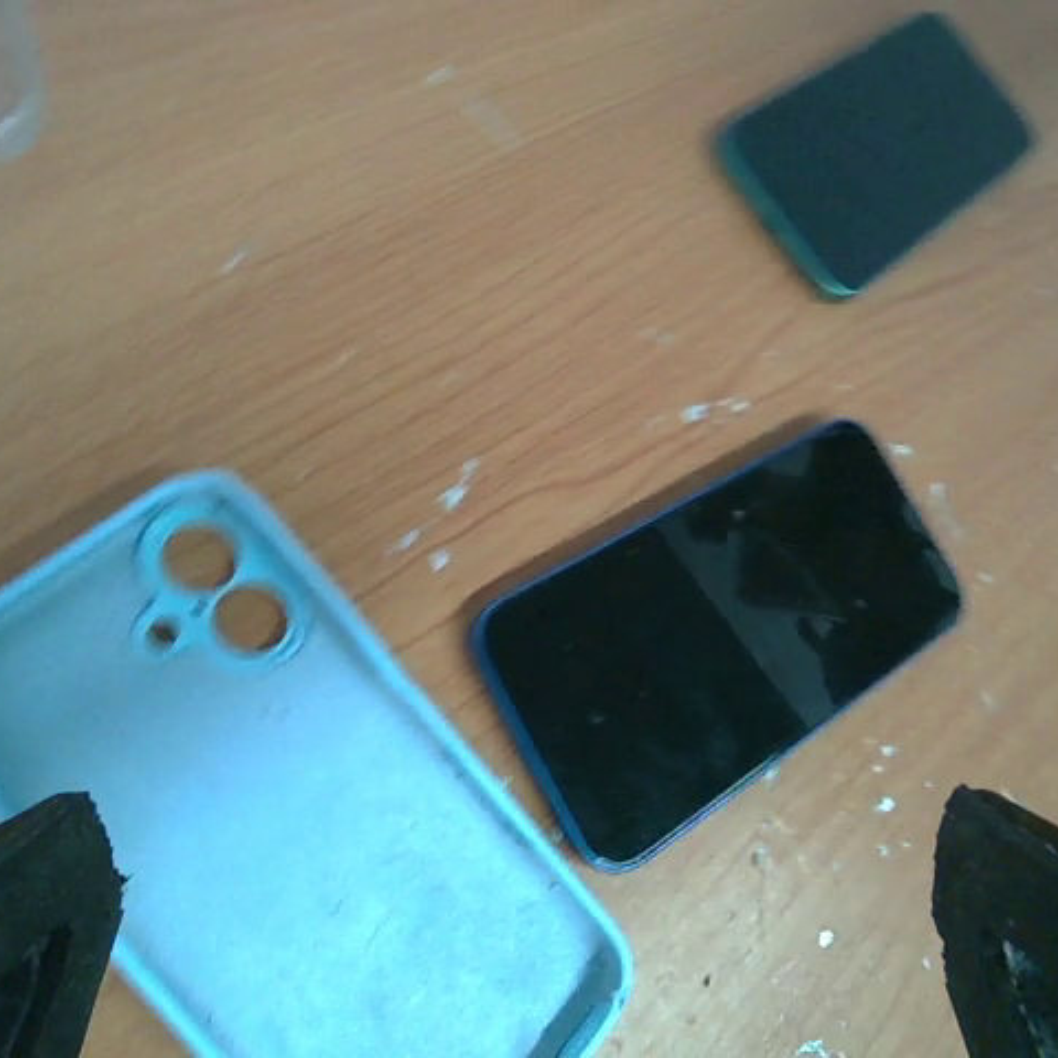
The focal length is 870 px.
Please say whether the phone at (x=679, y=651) is narrow enough for gripper fingers that open to 3 cm. Nope
Which horizontal direction in the frame leads the phone to the pale blue case at (x=342, y=891)? Left
To reach the phone in this image, which way should the pale blue case at (x=342, y=891) go vertically? Up
